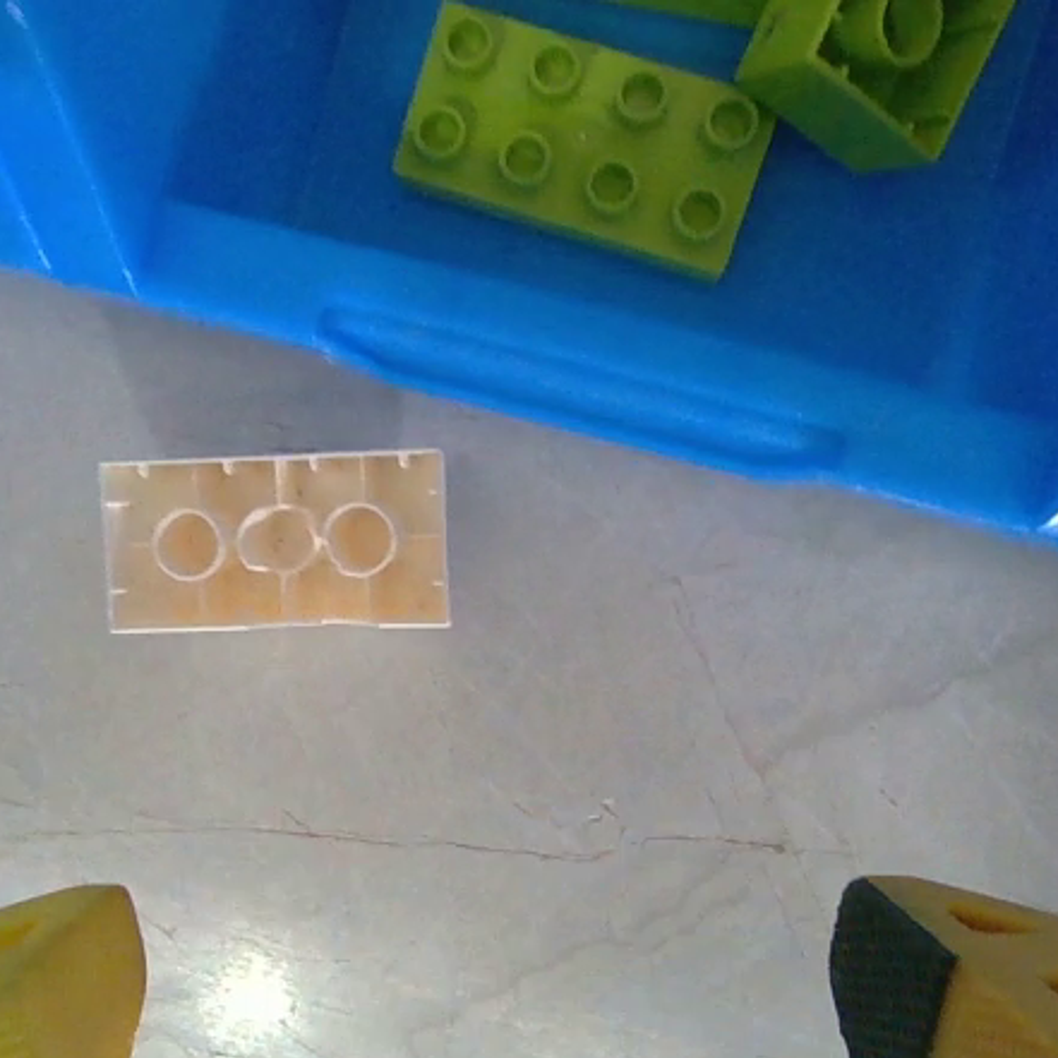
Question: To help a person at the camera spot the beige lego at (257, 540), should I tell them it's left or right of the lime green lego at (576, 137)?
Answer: Left.

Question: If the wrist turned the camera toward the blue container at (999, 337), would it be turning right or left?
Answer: Right.

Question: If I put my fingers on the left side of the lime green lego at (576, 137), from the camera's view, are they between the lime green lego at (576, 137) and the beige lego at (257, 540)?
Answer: Yes.

